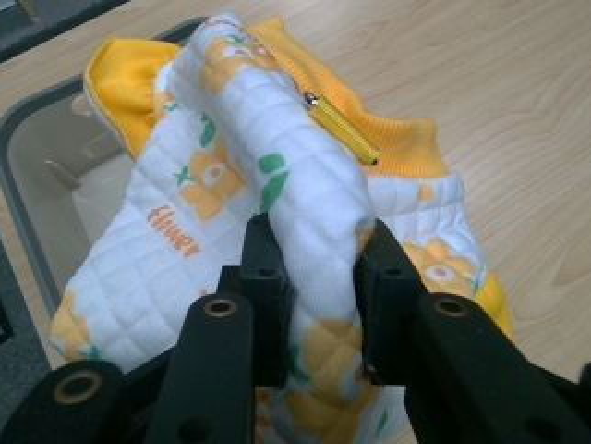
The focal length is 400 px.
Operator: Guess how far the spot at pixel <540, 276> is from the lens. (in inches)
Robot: 12.4
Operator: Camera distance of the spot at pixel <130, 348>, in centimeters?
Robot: 9.5
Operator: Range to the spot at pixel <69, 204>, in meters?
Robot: 0.321
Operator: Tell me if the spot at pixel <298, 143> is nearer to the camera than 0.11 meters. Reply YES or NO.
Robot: YES.
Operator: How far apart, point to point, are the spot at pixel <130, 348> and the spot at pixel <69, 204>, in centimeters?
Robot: 27.4
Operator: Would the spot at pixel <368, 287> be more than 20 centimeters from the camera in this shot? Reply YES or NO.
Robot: NO.
